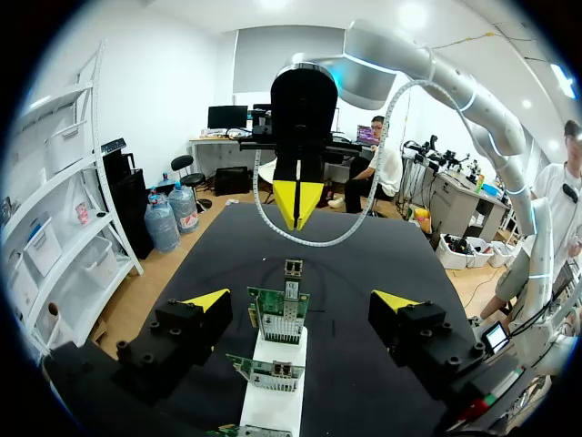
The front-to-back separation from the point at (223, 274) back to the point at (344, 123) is 216.9 centimetres.
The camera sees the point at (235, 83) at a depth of 238.8 centimetres.
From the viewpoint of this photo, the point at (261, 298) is 19.1 centimetres away.
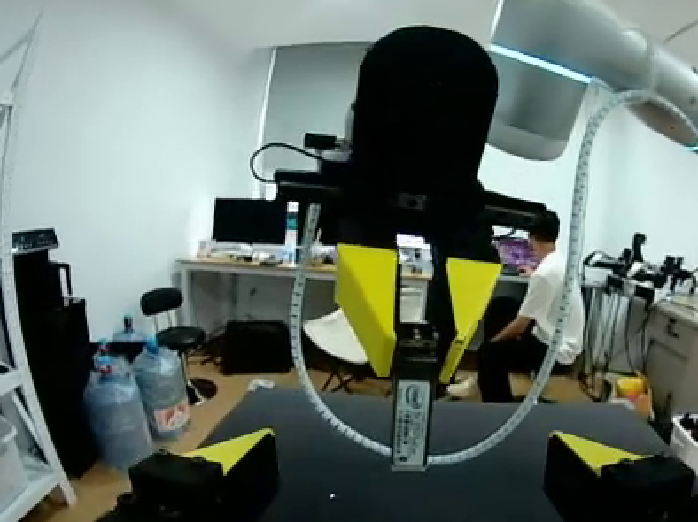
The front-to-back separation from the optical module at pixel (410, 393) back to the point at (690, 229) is 207.7 centimetres.
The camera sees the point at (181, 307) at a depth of 259.3 centimetres.
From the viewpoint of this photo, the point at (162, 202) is 233.2 centimetres away.
